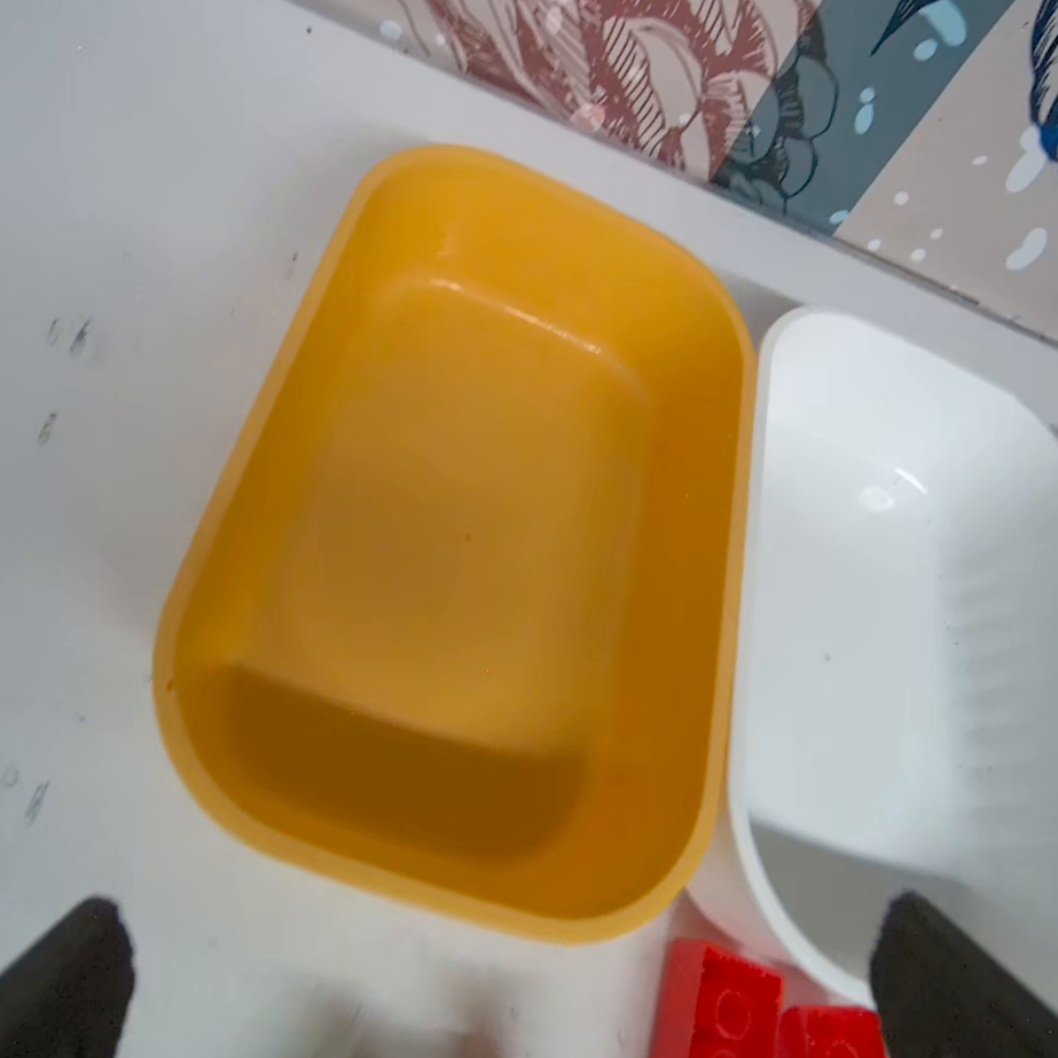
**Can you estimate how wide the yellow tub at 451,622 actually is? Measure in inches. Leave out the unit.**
6.4

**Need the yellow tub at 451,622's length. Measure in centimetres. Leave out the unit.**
24.4

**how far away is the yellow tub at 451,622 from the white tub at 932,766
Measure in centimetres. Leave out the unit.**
21.6

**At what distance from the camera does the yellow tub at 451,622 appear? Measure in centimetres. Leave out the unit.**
28.7

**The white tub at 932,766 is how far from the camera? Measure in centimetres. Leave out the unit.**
32.9

